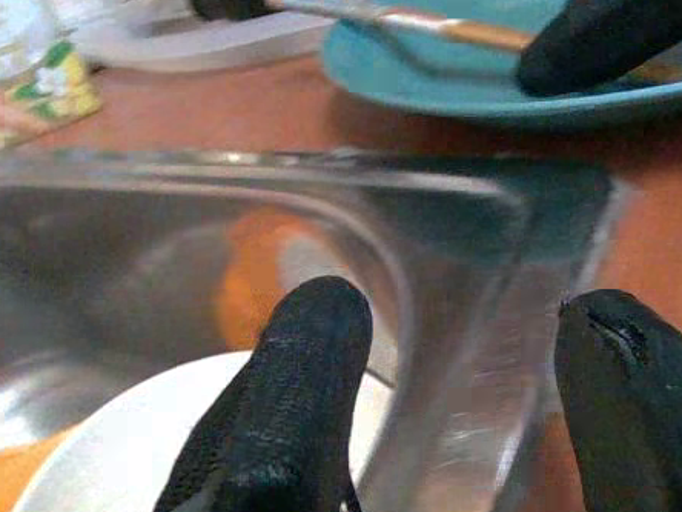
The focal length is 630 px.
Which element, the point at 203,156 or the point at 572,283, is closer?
the point at 572,283

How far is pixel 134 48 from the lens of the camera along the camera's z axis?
475 millimetres

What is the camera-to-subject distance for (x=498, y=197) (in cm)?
20.1

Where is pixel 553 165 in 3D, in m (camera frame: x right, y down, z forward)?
(0.073, -0.031, 0.206)

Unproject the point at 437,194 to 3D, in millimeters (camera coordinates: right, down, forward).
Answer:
(34, -21, 215)

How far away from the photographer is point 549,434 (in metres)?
0.133

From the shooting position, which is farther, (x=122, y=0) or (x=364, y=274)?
(x=122, y=0)

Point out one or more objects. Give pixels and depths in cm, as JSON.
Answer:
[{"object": "bowl", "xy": [105, 509], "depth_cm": 25.0}]

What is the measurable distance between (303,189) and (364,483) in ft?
0.462

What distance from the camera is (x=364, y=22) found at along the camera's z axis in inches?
11.58

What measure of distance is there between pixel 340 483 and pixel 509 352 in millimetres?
83

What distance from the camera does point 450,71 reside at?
28.5cm

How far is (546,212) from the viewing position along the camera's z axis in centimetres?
18.8

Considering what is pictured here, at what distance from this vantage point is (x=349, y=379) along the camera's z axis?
7.9cm

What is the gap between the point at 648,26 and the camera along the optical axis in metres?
0.197

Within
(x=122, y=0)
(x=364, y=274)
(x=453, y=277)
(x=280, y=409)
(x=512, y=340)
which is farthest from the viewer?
(x=122, y=0)

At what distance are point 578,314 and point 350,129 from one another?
21.3 cm

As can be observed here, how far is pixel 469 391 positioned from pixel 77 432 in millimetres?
200
